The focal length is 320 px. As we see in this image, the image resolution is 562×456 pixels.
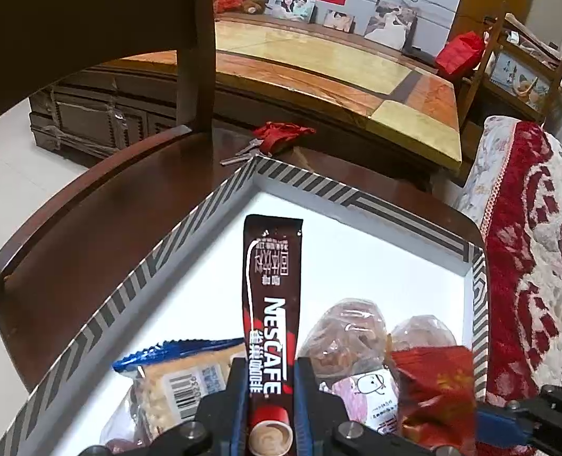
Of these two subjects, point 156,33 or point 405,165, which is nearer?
point 156,33

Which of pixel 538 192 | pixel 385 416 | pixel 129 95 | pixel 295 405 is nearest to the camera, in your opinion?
pixel 295 405

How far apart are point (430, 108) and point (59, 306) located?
726 mm

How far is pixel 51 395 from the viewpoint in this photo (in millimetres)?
121

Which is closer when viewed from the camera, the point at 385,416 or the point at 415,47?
the point at 385,416

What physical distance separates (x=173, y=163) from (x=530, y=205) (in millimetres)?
502

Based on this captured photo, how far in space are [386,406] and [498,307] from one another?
216 mm

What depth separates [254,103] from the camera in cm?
57.0

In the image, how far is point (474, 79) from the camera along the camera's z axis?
3.642 feet

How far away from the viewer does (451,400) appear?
10.3cm

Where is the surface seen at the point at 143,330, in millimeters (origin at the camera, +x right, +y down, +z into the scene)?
(-88, 63, 184)

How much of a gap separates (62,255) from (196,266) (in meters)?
0.12

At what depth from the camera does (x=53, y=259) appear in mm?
220

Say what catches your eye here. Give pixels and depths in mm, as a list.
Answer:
- striped-rimmed white box [169, 258]: 208 mm
- wooden chair [90, 217]: 260 mm

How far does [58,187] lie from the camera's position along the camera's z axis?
0.93 meters

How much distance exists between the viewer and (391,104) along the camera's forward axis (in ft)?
1.84

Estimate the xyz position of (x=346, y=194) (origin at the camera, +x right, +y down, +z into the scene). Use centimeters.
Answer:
(5.6, -3.0, 27.6)

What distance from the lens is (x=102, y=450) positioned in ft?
0.19
